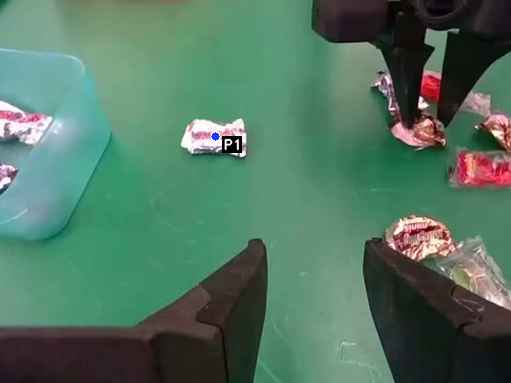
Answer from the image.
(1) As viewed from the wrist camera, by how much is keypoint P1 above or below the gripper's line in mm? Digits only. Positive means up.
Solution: +3
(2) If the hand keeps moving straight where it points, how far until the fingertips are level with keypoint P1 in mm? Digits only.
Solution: 186
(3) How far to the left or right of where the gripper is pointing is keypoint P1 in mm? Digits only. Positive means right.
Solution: -68
